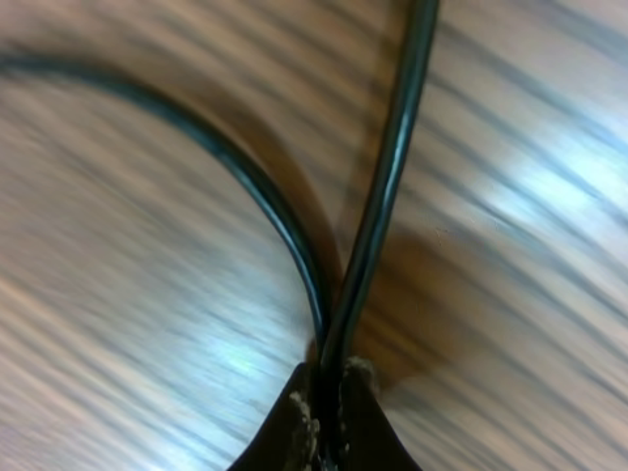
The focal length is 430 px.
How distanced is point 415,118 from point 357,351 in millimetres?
53

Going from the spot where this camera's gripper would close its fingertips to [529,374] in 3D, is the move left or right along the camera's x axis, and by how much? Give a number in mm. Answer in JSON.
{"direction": "right", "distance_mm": 44}

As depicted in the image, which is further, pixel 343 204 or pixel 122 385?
pixel 122 385

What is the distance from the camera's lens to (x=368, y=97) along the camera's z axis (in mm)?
80

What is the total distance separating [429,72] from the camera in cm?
7.8

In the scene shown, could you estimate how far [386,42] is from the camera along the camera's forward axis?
0.252 ft

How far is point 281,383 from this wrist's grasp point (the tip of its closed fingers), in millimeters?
16

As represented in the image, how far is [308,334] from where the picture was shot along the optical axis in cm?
9.9

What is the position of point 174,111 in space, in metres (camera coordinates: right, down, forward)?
(-0.028, -0.025, 0.088)

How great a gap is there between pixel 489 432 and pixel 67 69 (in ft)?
0.405

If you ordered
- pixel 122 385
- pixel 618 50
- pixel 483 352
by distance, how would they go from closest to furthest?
pixel 618 50 → pixel 483 352 → pixel 122 385

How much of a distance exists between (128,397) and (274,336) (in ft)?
0.159

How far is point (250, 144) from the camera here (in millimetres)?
88

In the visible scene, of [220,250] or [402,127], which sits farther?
[220,250]

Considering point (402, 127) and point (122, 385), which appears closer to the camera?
point (402, 127)

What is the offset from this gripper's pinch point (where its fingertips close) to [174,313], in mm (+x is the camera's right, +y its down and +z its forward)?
(-38, -15, 11)

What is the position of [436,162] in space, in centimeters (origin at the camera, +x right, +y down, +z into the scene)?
(2.4, -1.4, 8.3)

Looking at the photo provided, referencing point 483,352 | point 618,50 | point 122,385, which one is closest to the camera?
point 618,50

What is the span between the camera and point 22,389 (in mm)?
125

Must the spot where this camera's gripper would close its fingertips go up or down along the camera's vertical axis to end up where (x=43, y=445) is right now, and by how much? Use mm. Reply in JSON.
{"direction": "down", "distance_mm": 29}

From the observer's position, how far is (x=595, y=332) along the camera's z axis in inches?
3.37

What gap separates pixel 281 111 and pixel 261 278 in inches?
1.45

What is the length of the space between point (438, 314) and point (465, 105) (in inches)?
1.72

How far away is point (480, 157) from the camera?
8.0 cm

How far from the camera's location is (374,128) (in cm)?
8.1

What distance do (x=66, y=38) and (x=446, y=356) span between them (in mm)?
107

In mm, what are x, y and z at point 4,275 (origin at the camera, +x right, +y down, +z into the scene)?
(-81, 10, 114)
